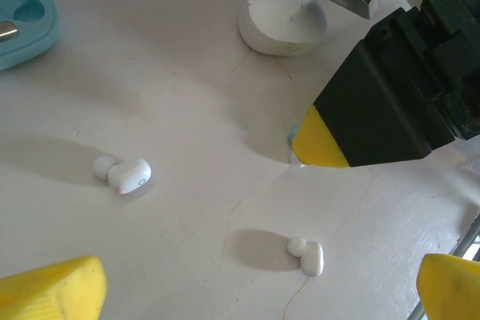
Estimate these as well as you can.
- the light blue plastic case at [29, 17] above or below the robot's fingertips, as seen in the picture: above
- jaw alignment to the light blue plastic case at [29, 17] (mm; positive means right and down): [-113, -67]
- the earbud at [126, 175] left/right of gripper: left
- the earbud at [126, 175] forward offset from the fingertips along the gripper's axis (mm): 67
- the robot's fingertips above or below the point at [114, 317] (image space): above
